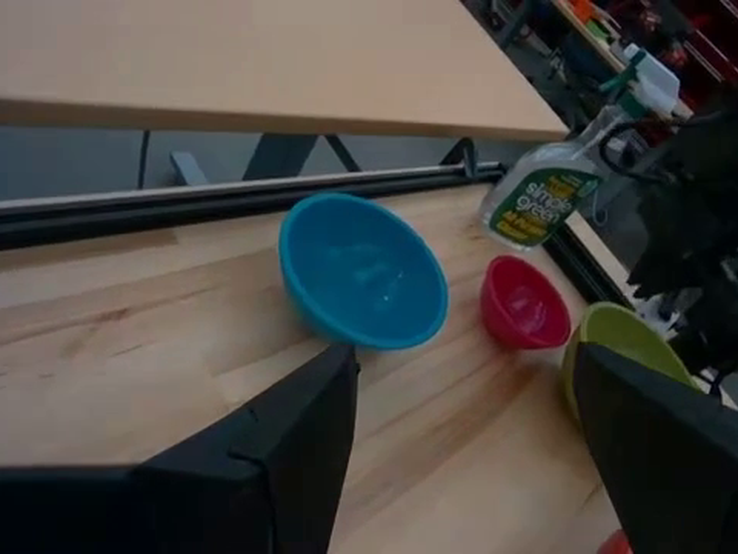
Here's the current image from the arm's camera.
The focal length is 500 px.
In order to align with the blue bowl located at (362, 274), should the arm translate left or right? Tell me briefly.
Left!
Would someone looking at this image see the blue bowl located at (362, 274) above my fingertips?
Yes.
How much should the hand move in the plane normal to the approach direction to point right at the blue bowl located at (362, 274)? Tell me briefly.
Shift 7.4 cm to the left and 9.6 cm down.
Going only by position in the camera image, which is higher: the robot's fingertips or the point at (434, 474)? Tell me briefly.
The robot's fingertips are higher in the camera image.
